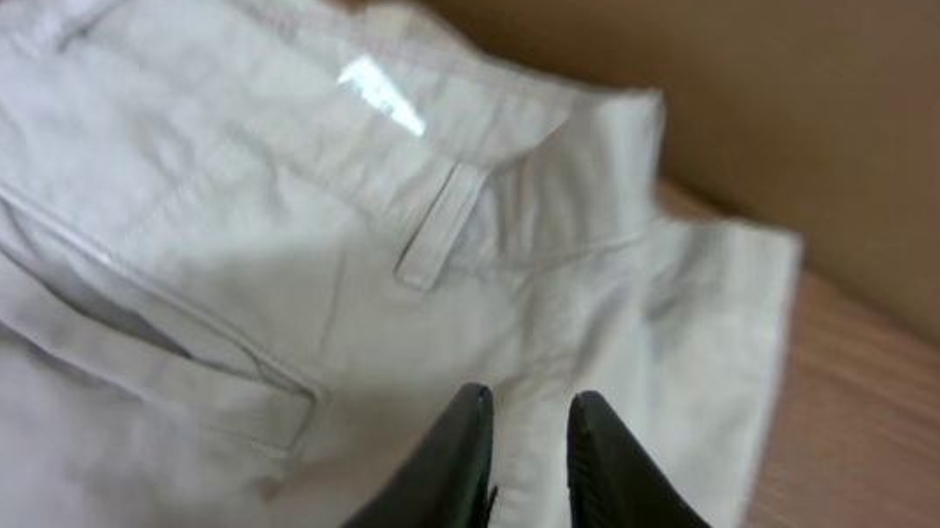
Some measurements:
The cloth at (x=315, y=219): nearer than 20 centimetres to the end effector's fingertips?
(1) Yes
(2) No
1
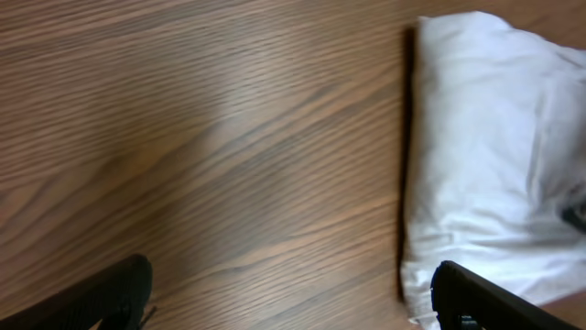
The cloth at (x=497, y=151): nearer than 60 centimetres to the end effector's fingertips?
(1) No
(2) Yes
2
